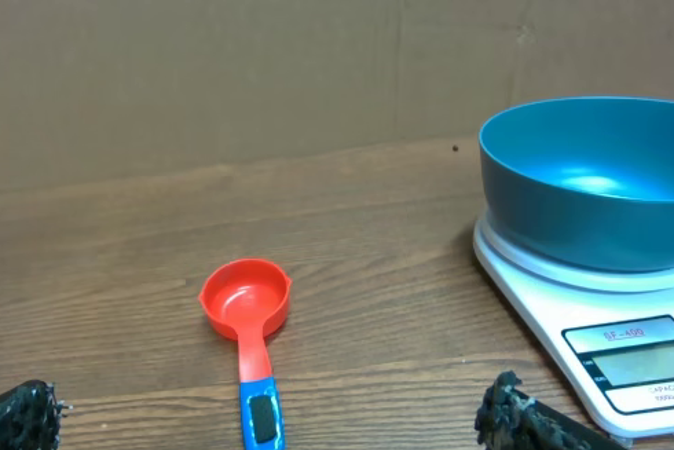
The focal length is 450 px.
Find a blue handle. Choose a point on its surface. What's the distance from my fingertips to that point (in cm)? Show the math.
Where the fingertips would meet: pixel (271, 407), depth ≈ 9.5 cm
Blue handle: pixel (260, 397), depth ≈ 25.8 cm
Ahead = object depth − fingertip depth = 25.8 − 9.5 = 16.3 cm
Right of the fingertips ≈ -0.8 cm
Down from the fingertips ≈ 5.2 cm
Distance = √(ahead² + right² + down²) = √(16.3² + (-0.8)² + 5.2²) = 17.1 cm
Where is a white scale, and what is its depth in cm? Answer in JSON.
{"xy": [621, 325], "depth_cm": 26.4}
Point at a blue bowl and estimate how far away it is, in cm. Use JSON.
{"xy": [599, 160], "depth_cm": 35.7}
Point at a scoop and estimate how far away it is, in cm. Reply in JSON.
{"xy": [244, 293], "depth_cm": 34.1}
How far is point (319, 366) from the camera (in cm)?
29.4
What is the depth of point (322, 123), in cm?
57.4
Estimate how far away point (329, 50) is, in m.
0.525
